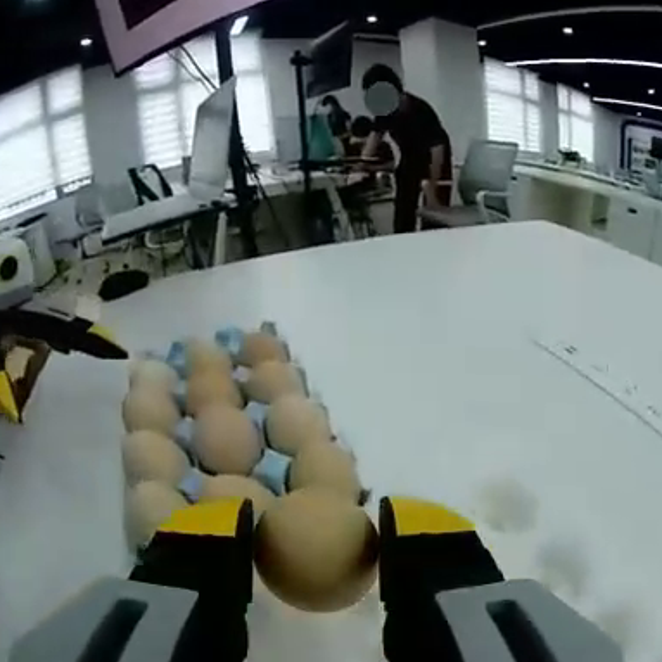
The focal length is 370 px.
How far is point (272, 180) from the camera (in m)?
2.111
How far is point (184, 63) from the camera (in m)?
3.269
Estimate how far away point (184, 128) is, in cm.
361.9
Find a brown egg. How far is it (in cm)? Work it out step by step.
Position in the image: (296, 420)
Edge pixels: (266, 434), (324, 410)
Apparent span = √((324 - 266)² + (434 - 410)²) = 63 px
Real span ≈ 4.0 cm
Depth = focal length · real span / apparent span = 370 · 4.0 / 63 = 23.5 cm
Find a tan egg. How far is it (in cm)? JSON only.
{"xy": [315, 540], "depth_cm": 9.0}
